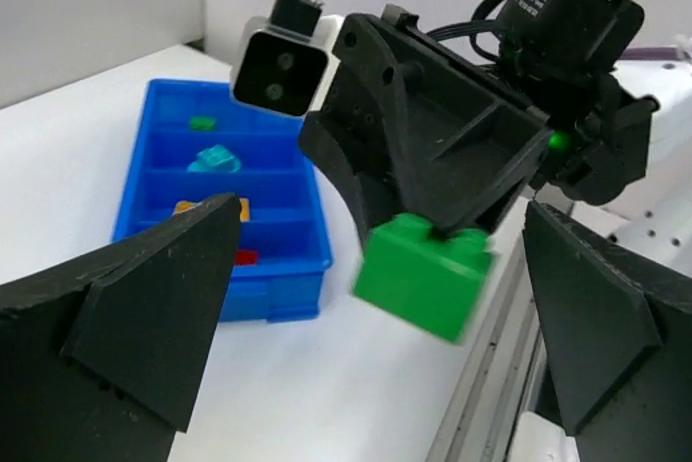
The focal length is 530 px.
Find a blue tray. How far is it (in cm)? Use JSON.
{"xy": [276, 289], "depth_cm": 49.9}
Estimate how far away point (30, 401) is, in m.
0.067
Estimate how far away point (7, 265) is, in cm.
51.6
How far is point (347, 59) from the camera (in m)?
0.229
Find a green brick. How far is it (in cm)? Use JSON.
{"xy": [428, 281], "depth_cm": 13.5}
